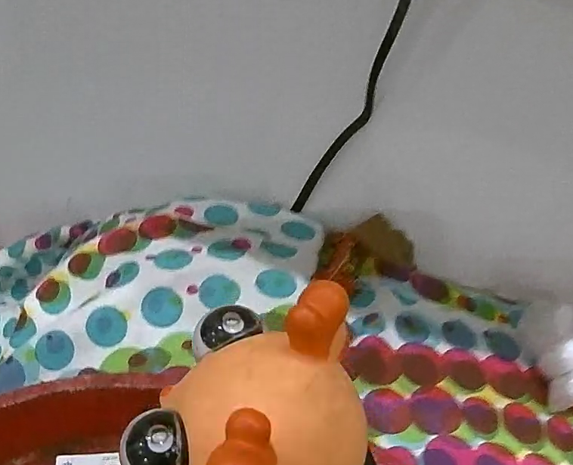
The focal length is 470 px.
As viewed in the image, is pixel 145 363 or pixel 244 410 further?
pixel 145 363

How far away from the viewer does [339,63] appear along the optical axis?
0.285 m

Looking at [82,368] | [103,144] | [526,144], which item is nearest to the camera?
[82,368]

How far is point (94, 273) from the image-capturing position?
288 mm

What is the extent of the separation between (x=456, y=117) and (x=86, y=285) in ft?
0.857

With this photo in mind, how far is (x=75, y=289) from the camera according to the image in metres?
0.282

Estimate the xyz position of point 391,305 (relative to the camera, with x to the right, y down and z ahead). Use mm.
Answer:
(72, 48, 308)

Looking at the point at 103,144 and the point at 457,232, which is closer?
the point at 457,232

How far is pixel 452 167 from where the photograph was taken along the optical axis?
299 millimetres

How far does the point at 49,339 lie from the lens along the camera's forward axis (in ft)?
0.803

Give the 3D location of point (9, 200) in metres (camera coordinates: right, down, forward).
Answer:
(-0.307, -0.047, 0.458)

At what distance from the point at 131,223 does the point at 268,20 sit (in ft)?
0.558

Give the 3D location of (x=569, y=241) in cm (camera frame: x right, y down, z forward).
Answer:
(20.5, -0.2, 29.4)

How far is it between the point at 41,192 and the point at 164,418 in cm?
42.9

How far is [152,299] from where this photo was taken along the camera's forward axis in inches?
10.43

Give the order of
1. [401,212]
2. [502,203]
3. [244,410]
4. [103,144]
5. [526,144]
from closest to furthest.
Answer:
1. [244,410]
2. [526,144]
3. [502,203]
4. [401,212]
5. [103,144]

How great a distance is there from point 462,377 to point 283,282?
0.416ft

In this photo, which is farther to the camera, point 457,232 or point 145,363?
point 457,232

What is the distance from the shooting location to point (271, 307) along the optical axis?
0.270 meters

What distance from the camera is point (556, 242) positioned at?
0.298 meters

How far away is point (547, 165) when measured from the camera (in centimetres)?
27.3

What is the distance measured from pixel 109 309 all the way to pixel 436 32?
10.09 inches

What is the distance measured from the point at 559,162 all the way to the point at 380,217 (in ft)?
0.439
